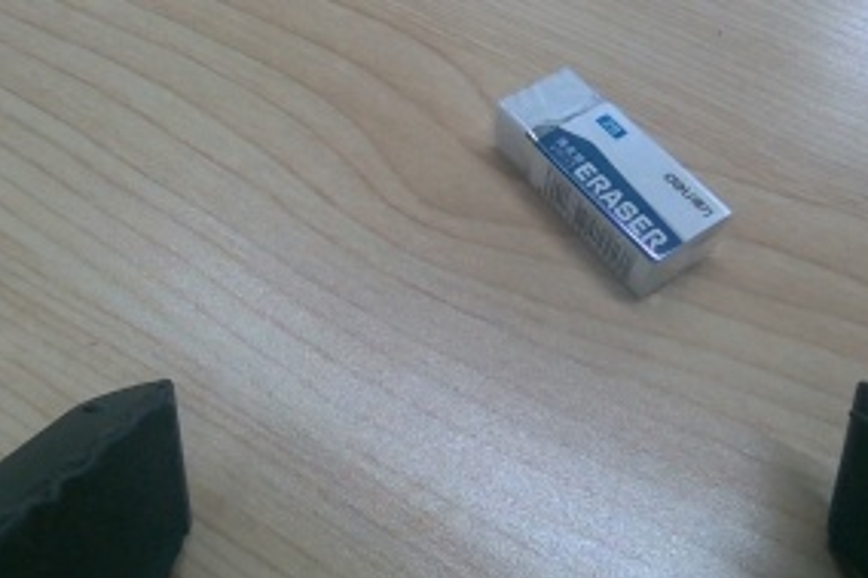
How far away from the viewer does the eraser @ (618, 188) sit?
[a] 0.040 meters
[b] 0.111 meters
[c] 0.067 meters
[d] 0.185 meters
b
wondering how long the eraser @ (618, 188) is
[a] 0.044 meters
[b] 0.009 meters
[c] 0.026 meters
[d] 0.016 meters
a
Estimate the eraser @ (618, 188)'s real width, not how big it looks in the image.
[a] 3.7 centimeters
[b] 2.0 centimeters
b
